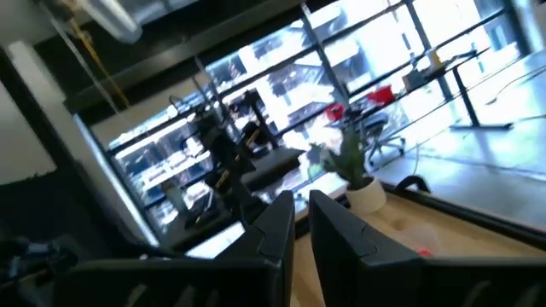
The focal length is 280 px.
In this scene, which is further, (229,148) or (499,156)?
(499,156)

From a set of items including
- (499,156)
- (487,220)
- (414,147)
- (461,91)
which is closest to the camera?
(487,220)

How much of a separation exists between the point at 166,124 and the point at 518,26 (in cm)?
450.2

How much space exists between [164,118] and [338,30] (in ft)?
7.44

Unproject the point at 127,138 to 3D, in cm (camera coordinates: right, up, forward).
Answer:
(-161.8, 17.2, 301.4)

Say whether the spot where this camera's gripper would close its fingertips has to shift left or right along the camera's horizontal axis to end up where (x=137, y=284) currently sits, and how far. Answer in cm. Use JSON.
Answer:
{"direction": "left", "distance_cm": 2.9}

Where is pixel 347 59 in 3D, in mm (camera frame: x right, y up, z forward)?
(874, 1151, 3347)

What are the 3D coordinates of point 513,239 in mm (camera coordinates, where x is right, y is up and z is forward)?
(386, -138, 446)

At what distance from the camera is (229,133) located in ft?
2.19

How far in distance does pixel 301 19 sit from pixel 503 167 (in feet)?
8.08

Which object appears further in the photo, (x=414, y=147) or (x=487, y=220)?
(x=414, y=147)

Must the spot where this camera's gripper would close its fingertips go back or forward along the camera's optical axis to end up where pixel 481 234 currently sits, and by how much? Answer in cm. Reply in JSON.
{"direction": "forward", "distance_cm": 37.9}

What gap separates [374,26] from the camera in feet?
10.97

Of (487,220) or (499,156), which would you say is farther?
(499,156)

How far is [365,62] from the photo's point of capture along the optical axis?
3384 millimetres

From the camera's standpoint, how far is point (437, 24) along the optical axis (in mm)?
3390

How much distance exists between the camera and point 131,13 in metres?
2.58

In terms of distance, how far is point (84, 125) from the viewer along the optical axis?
9.485ft

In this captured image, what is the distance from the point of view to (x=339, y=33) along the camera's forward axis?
10.810 feet

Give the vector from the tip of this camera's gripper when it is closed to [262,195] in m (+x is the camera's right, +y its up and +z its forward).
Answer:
(-0.061, -0.141, 0.960)

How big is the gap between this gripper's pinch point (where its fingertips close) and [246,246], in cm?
4.9

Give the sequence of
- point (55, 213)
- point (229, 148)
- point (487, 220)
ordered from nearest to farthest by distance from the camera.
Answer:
point (487, 220) → point (229, 148) → point (55, 213)

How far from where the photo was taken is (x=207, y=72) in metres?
3.10

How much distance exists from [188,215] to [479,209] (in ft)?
3.83

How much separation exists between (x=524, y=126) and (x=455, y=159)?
0.63 metres

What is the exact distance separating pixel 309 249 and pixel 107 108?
9.810 ft

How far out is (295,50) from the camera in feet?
10.64
